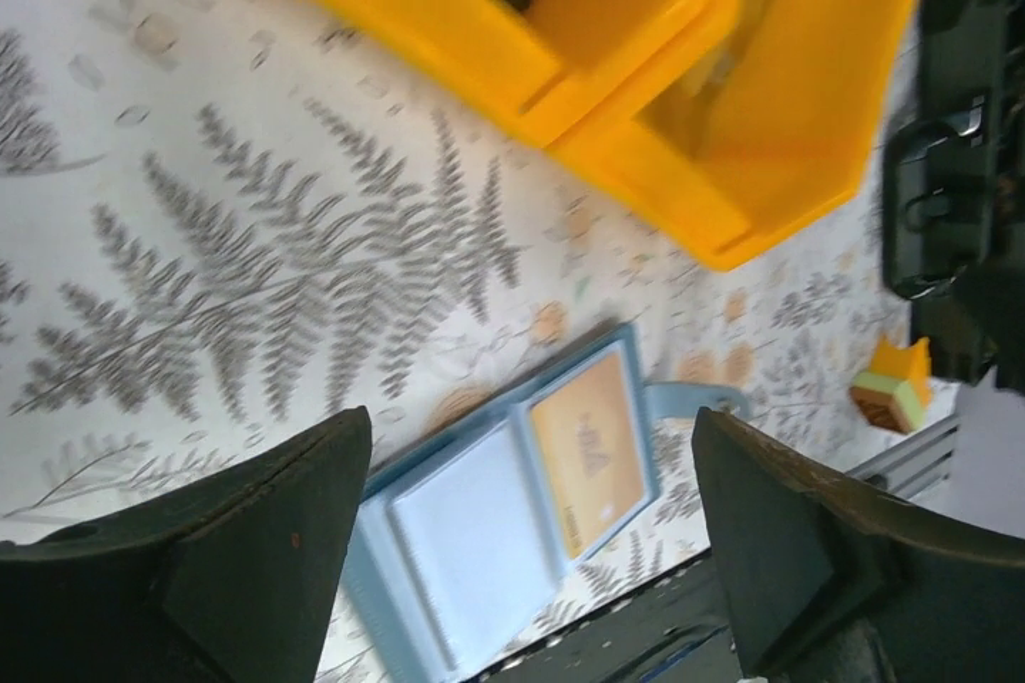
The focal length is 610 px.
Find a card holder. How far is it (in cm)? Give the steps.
Location: (508, 497)
Endpoints: (367, 632), (639, 367)
Size in pixels = sqrt((639 - 367)**2 + (632 - 367)**2) = 380 px
True size ~ 15.7 cm
Distance = focal length * true size / size in pixels = 610 * 15.7 / 380 = 25.2 cm
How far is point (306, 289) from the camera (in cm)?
19.0
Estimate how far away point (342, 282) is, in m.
0.20
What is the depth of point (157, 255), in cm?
16.2
